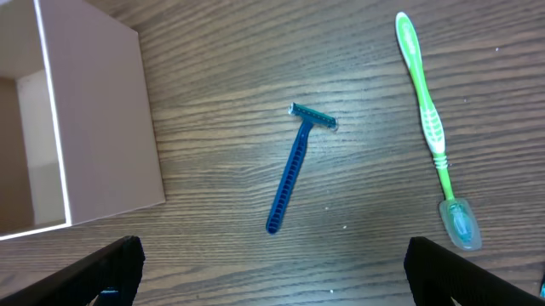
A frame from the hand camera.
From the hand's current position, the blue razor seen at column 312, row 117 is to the right.
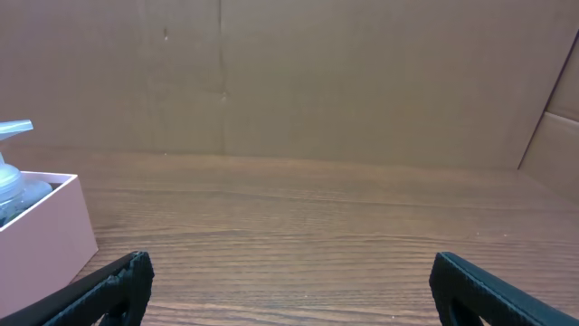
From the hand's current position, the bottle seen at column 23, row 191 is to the left.
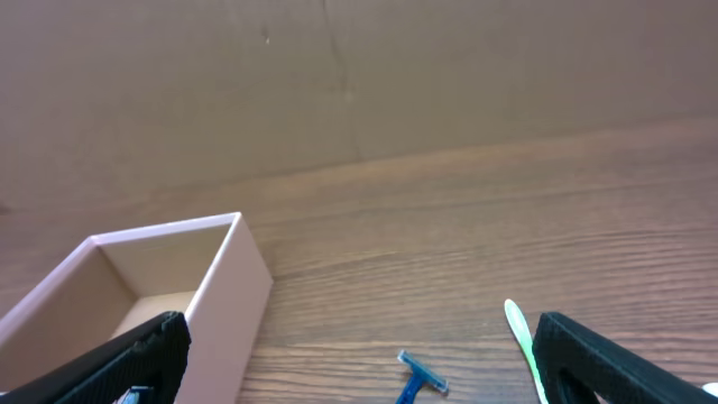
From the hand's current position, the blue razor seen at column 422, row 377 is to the right.
